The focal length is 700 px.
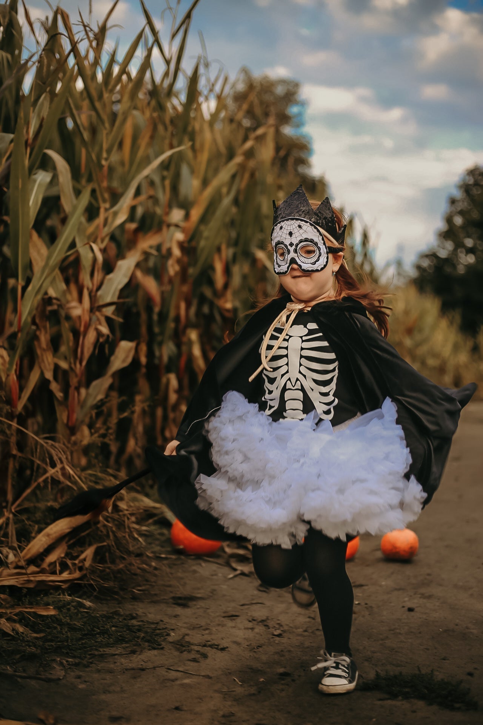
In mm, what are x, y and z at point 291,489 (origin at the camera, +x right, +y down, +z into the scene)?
(149, 382, 2113)

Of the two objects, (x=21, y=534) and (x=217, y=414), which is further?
(x=21, y=534)

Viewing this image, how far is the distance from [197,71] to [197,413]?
2.07m

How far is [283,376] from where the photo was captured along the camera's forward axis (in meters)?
2.38

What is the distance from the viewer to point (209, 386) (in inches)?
99.2

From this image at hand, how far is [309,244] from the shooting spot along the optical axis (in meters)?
2.38

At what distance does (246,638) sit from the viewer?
2.62 metres

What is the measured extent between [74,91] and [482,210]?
79.2 ft

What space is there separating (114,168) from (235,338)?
1.79 m

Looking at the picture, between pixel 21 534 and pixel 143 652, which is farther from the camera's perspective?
pixel 21 534

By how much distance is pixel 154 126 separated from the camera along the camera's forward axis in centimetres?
422

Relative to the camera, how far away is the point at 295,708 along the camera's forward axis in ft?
6.75

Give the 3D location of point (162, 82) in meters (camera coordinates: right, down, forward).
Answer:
(-0.43, -1.54, 3.86)

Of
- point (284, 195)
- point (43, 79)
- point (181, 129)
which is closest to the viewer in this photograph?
point (43, 79)

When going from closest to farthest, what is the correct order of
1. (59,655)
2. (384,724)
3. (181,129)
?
(384,724)
(59,655)
(181,129)

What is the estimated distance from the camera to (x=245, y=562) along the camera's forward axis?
3588 mm

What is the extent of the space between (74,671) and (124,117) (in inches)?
92.4

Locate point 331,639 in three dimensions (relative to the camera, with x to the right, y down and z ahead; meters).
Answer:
(0.28, 0.86, 2.19)

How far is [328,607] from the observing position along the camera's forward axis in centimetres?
217

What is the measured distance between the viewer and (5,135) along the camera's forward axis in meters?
2.89

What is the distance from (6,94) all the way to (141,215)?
1.18m

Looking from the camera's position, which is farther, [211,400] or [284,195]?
[284,195]

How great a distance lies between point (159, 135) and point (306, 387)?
2382mm
